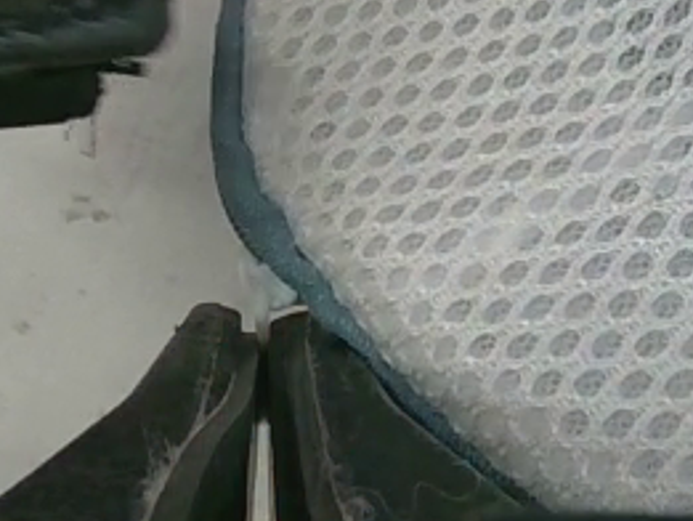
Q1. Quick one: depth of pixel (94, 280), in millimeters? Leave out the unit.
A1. 285

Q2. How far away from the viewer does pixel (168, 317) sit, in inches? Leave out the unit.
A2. 10.7

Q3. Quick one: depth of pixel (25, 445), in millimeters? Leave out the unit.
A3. 284

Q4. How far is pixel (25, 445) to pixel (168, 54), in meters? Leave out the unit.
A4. 0.104

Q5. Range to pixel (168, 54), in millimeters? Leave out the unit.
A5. 290

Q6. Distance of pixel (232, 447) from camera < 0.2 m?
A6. yes

